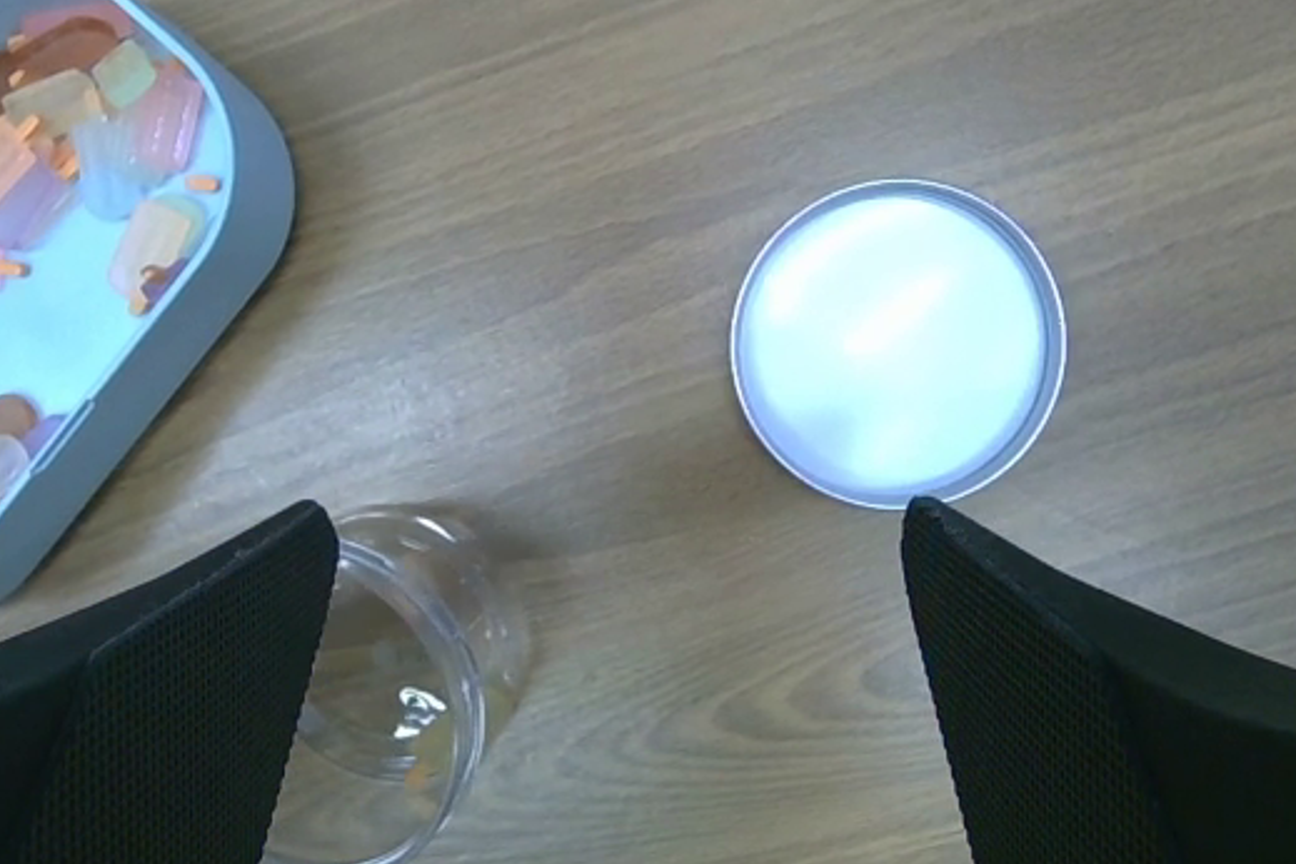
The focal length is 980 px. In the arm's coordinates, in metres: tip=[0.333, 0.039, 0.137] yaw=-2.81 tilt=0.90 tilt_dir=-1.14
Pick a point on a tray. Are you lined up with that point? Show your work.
Tray: at (218, 265)
Where the gripper would land, going straight down: (685, 475)
Gap right in the picture ≈ -0.114 m
Gap up in the picture ≈ 0.055 m
Picture right, in the arm's axes = (cos(yaw), sin(yaw)) = (cos(-2.81), sin(-2.81)) = (-0.946, -0.326)
Picture up, in the arm's axes = (-sin(yaw), cos(yaw)) = (0.326, -0.946)
Move = gap right · picture right + gap up · picture up = -0.114 · (-0.946, -0.326) + 0.055 · (0.326, -0.946) = (0.126, -0.015) m
Target = tip + move = (0.333, 0.039) + (0.126, -0.015) = (0.459, 0.024) m
Length of the move = √(0.126² + (-0.015)²) = 0.127 m
Lined up (within 0.02 m)? 0.127 ≥ 0.02, so no
